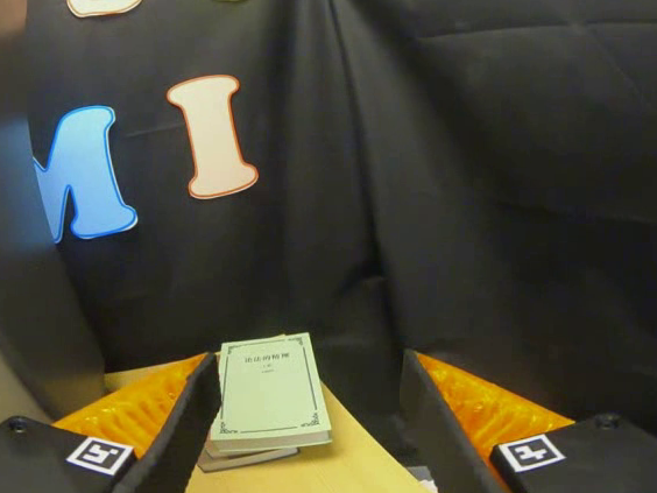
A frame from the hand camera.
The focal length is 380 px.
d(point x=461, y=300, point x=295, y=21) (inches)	33.8
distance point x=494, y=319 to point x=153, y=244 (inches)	28.9
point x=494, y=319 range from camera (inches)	27.1
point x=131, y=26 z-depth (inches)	23.3
